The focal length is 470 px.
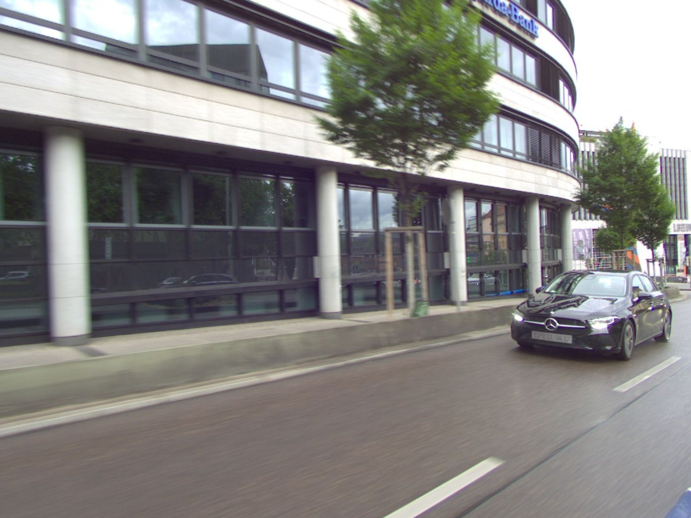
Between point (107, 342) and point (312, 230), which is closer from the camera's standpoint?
point (107, 342)

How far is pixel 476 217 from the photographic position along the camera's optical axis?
2286 centimetres

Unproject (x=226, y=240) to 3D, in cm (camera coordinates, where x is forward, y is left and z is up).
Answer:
(1303, 335, 49)

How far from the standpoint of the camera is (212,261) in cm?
1271

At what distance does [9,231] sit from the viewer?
945 centimetres

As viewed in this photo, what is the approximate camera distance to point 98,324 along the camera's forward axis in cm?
1063

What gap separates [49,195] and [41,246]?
1208 millimetres

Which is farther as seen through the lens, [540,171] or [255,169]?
[540,171]

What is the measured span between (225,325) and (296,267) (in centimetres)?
321

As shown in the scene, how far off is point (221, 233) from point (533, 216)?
18.2 meters

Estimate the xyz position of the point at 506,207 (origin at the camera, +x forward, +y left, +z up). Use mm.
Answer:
(24917, -8486, 2607)

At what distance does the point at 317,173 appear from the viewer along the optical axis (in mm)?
14796

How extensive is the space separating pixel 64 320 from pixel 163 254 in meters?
2.93

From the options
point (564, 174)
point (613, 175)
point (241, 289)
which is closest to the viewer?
point (241, 289)

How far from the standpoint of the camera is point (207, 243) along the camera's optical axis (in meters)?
12.6

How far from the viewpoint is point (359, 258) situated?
1679 cm

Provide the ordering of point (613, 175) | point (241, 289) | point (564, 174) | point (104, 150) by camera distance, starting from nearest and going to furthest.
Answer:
point (104, 150) → point (241, 289) → point (613, 175) → point (564, 174)

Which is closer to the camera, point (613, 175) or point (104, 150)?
point (104, 150)

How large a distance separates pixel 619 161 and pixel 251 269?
1573 centimetres

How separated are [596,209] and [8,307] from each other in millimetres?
21369

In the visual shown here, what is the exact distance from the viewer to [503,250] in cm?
2409

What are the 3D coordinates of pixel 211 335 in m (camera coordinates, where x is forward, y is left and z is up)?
(10.69, 3.13, -1.70)

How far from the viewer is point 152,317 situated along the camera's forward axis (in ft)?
38.5
